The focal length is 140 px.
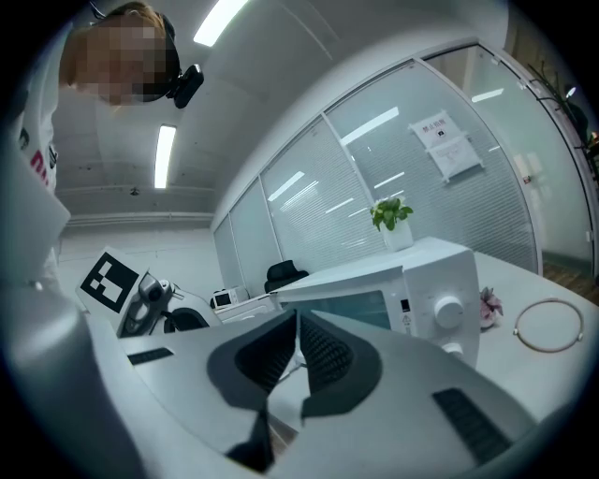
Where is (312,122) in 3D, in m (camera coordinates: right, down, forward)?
(0.109, -1.183, 1.179)

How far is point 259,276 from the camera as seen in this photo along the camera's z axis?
1856 mm

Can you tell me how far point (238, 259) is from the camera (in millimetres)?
2215

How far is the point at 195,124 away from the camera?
159.2 centimetres

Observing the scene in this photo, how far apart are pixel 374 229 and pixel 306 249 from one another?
63.8cm

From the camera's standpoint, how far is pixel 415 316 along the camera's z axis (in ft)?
0.491

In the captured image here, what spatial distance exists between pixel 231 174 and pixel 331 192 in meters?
1.973

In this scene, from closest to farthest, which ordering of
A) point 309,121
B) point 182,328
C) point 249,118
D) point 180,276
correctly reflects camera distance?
point 182,328, point 309,121, point 249,118, point 180,276

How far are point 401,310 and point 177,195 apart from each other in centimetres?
401.7

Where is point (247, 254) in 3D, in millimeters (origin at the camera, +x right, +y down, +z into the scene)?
(-798, 219, 2012)

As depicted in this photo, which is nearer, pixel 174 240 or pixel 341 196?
pixel 341 196

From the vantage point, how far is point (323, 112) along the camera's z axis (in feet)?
3.575

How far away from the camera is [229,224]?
2333 millimetres

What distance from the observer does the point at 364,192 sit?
970 millimetres

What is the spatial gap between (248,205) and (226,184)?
0.906 metres

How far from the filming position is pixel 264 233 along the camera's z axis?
172.0 centimetres

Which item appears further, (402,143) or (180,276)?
(180,276)
